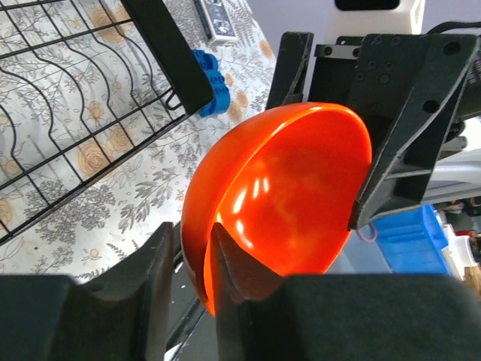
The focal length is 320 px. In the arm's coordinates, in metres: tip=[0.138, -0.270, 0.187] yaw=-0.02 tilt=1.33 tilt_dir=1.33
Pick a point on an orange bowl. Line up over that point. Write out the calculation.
Orange bowl: pixel (281, 173)
Spot straight below the gripper: (51, 261)
Offset right in the image ≈ 0.051 m
Offset up in the image ≈ 0.035 m
Image right, in the arm's axes = (cos(yaw), sin(yaw)) = (cos(-0.02), sin(-0.02)) = (1.000, -0.020)
Image up, in the arm's axes = (-sin(yaw), cos(yaw)) = (0.020, 1.000)
Move = offset right × image right + offset up × image up = 0.051 × (1.000, -0.020) + 0.035 × (0.020, 1.000) = (0.052, 0.034) m
Target = tip + move = (0.138, -0.270) + (0.052, 0.034) = (0.190, -0.236) m
Distance to move = √(0.052² + 0.034²) = 0.062 m
Lined up already (within 0.02 m)? 0.062 ≥ 0.02, so no
